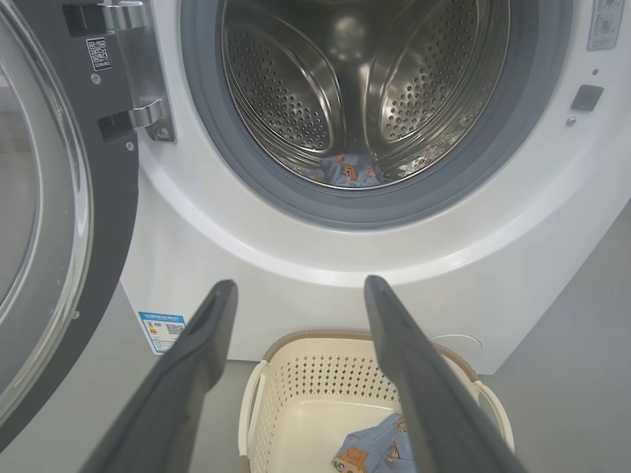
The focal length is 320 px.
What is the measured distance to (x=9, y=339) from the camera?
19.1cm

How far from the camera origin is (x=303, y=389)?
0.492 metres

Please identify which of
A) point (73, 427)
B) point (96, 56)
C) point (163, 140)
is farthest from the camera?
point (73, 427)

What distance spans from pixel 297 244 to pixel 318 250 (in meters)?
0.027

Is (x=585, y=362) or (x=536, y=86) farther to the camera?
(x=585, y=362)

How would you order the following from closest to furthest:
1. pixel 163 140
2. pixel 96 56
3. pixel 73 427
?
pixel 96 56 → pixel 163 140 → pixel 73 427

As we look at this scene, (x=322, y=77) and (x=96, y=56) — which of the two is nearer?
(x=96, y=56)

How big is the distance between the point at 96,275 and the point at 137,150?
110mm

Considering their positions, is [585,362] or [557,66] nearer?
[557,66]

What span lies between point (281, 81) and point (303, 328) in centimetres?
42.6

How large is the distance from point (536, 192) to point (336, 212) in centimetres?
21.2

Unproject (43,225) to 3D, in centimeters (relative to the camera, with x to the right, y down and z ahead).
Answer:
(-17.8, -0.7, 20.1)

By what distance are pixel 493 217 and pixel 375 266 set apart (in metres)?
0.146

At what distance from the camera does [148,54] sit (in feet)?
0.837

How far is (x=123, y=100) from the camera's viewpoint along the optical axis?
0.240m

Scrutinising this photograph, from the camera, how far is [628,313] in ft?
2.289

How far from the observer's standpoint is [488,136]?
318mm

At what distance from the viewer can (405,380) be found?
0.071m

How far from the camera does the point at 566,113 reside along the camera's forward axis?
0.290 meters

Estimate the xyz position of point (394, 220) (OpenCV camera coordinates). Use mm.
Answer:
(91, -18, 371)

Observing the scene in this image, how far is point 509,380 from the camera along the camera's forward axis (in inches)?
21.79

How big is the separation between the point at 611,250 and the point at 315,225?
982mm

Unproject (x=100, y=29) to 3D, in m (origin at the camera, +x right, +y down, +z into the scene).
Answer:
(-0.150, -0.145, 0.211)
